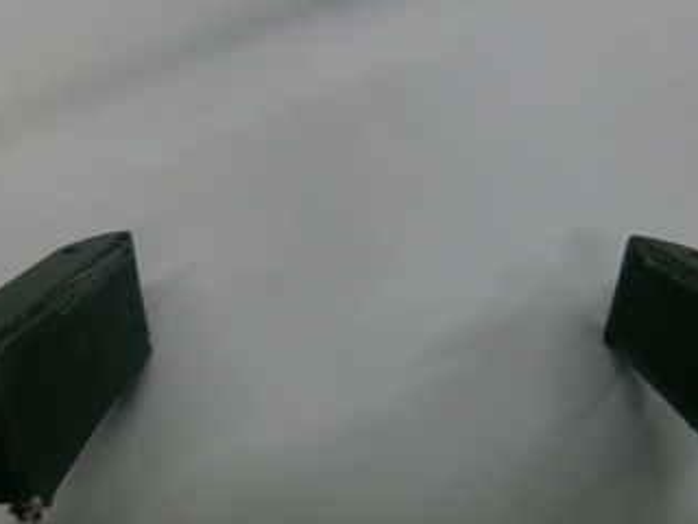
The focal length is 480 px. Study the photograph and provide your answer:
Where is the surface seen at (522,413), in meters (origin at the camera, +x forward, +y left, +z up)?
(0.114, -0.042, -0.037)

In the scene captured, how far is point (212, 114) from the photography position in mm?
137

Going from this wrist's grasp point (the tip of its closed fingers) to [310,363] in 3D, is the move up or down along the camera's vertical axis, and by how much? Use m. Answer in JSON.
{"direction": "down", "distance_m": 0.023}

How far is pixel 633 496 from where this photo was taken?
11.0 centimetres

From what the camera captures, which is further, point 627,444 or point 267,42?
point 267,42

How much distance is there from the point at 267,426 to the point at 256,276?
0.038 meters

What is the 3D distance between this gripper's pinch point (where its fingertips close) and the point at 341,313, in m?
0.018

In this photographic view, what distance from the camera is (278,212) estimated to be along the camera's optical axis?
5.06 inches

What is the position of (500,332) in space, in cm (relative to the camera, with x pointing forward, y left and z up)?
(12.0, -3.8, -1.8)

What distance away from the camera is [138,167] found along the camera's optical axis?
13.2cm

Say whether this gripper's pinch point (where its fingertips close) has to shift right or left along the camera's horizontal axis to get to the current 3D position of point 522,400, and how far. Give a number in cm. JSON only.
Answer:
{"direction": "right", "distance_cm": 3.3}

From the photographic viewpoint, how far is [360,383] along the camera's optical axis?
116 mm

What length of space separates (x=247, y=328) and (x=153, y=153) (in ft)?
0.189

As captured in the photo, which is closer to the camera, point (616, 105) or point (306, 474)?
point (306, 474)

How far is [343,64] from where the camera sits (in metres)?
0.143

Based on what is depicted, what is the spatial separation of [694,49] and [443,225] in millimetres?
101

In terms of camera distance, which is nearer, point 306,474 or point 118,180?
point 306,474

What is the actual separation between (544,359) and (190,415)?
0.088 m

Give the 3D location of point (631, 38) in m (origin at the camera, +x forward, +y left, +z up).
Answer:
(0.148, -0.088, 0.070)

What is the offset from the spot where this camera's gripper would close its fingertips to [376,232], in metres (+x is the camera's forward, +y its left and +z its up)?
(0.015, 0.002, 0.010)

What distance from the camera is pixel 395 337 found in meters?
0.119

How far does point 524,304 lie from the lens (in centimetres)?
12.2

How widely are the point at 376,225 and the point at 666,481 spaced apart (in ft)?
0.303

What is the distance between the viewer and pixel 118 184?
13.1 cm

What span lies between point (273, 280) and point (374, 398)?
39 mm
